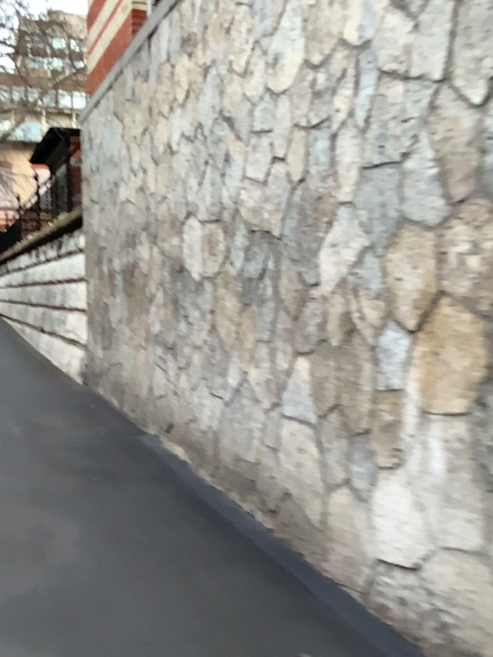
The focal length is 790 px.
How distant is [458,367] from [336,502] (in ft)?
4.14

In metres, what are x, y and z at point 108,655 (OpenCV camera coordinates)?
(-0.56, 1.33, 3.15)

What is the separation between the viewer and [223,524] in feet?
15.7

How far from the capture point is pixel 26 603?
3683 millimetres

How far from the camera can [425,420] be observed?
3.12 metres

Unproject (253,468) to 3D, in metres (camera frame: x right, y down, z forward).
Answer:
(0.05, 0.88, 4.92)

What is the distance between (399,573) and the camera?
3.31 meters

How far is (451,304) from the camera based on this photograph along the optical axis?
293cm

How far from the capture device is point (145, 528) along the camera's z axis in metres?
4.72

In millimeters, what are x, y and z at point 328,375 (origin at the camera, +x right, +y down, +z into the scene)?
(407, 235, 3911)

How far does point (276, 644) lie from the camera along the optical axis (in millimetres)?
3213

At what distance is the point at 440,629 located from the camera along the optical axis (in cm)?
300

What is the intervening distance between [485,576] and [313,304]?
5.50 ft

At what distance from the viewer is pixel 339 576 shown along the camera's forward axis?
3.85m
